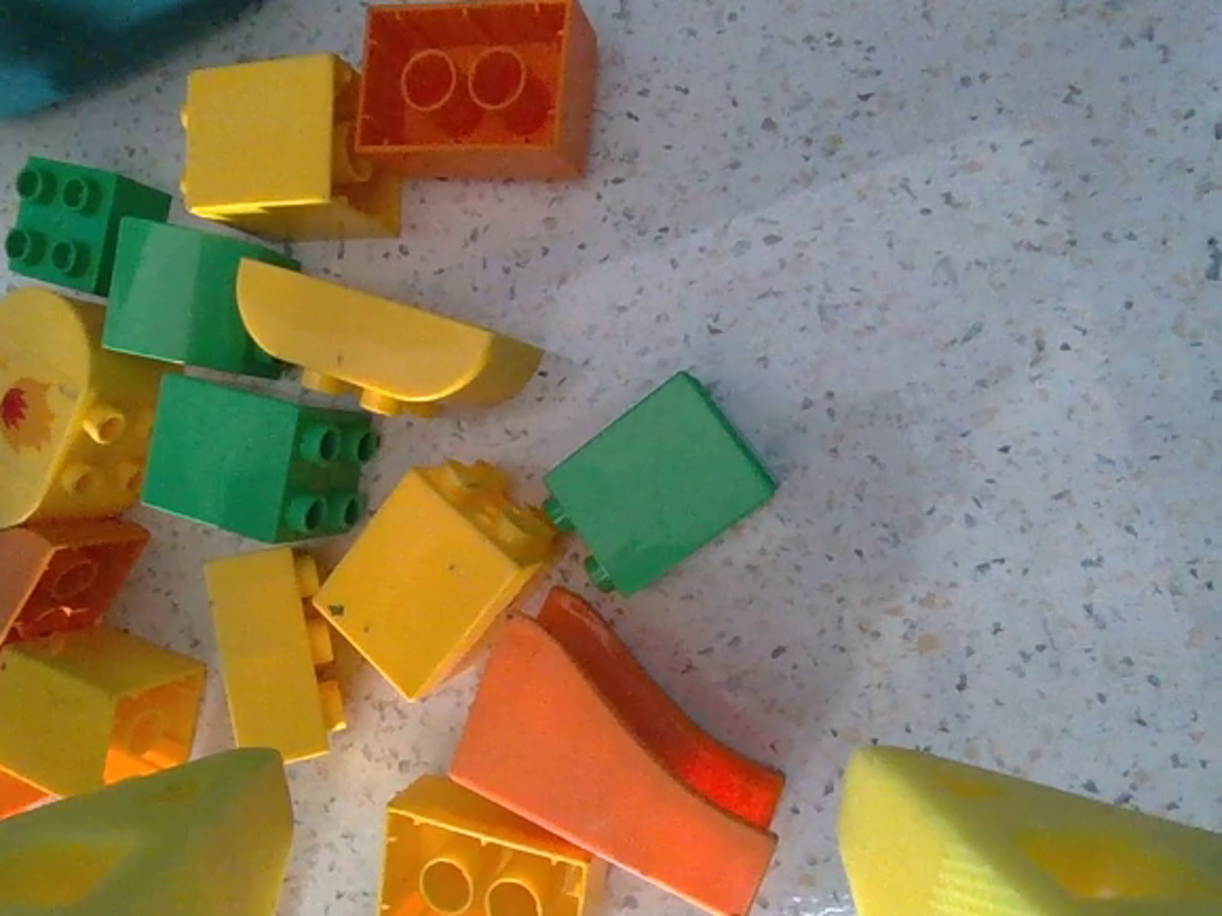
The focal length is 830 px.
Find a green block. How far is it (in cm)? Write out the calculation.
Position in the image: (659, 480)
Edge pixels: (581, 537), (734, 429)
Span in the image = √((734 − 581)² + (537 − 429)²) = 187 px
True span ≈ 3.9 cm
Depth = focal length × true span ÷ span in the image = 830 × 3.9 ÷ 187 = 17.3 cm
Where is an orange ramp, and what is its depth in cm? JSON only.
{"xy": [611, 779], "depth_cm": 15.8}
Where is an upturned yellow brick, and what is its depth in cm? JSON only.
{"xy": [486, 887], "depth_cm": 17.9}
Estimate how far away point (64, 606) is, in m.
0.22
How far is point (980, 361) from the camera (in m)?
0.17
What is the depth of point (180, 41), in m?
0.22
